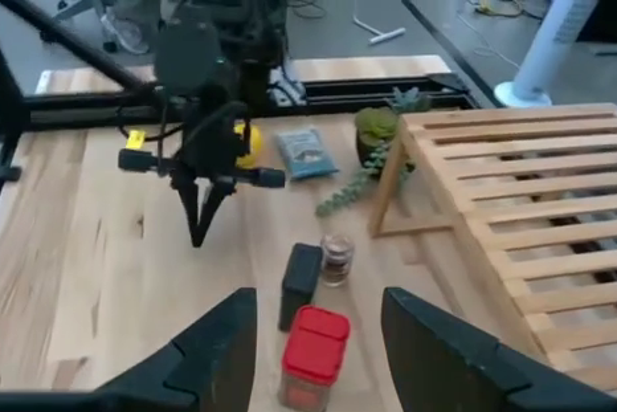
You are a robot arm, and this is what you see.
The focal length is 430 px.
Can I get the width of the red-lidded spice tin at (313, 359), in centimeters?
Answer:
Roughly 4.4 cm
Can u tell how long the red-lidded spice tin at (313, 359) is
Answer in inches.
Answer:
Roughly 3.8 in
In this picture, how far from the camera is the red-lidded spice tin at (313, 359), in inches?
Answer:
Roughly 13.5 in
